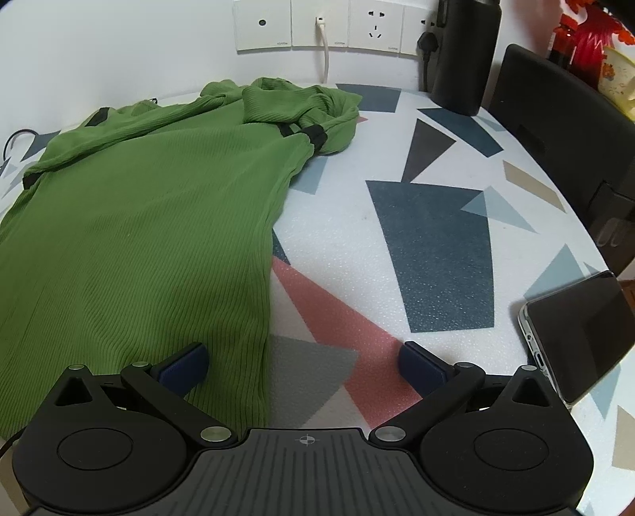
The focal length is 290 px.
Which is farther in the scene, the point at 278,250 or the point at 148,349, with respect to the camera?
the point at 278,250

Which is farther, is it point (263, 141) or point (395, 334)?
point (263, 141)

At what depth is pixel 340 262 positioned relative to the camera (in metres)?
0.193

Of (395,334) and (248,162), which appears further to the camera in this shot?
(248,162)

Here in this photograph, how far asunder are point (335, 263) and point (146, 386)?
14.2 cm

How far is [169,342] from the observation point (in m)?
0.156

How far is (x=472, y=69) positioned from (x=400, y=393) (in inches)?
16.72

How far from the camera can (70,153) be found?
10.77 inches

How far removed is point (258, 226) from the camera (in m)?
0.199

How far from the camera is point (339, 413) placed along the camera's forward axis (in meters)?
0.138

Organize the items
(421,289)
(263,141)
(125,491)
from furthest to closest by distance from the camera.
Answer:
1. (263,141)
2. (421,289)
3. (125,491)

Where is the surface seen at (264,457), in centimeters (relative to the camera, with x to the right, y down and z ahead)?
(-0.7, 3.4, 4.9)

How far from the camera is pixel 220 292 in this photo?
0.175 meters

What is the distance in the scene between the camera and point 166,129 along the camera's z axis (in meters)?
0.298

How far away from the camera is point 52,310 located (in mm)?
166

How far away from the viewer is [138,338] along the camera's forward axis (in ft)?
0.519

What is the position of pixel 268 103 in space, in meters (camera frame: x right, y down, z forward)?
(-0.037, -0.187, 0.280)

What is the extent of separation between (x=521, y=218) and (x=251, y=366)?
0.263 m

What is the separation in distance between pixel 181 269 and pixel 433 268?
0.168m

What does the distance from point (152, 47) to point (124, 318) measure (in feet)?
1.470

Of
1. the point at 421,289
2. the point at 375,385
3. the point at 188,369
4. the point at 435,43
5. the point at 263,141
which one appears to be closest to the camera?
the point at 188,369

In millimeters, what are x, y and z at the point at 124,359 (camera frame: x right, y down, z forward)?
(-106, 48, 150)

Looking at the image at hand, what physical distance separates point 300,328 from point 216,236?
0.088 meters
